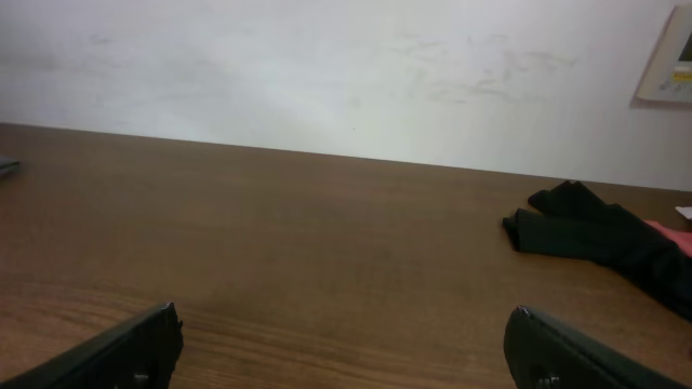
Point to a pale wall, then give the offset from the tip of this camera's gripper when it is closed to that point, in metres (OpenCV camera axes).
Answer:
(323, 75), offset (-0.031, -0.230, 0.486)

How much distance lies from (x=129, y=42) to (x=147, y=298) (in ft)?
1.616

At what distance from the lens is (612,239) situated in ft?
1.296

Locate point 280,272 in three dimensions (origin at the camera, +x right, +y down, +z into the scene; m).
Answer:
(-0.064, 0.082, 0.361)

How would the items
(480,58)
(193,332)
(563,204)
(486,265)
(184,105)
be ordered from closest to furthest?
(193,332)
(486,265)
(563,204)
(480,58)
(184,105)

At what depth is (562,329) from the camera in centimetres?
7.5

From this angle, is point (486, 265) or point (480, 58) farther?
point (480, 58)

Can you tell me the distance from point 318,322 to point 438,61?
434mm

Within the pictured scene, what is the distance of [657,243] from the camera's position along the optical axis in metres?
0.375

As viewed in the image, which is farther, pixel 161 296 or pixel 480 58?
pixel 480 58

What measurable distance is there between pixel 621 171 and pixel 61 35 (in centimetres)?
99.5

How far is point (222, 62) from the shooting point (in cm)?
59.5

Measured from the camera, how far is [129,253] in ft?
1.235

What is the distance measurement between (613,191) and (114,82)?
0.890 meters

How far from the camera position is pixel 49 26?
610 mm

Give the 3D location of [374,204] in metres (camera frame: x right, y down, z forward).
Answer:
(0.044, 0.016, 0.489)

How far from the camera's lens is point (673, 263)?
0.352m

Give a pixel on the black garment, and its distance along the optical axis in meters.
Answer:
(589, 233), 0.407 meters

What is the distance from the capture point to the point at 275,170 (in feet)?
1.883
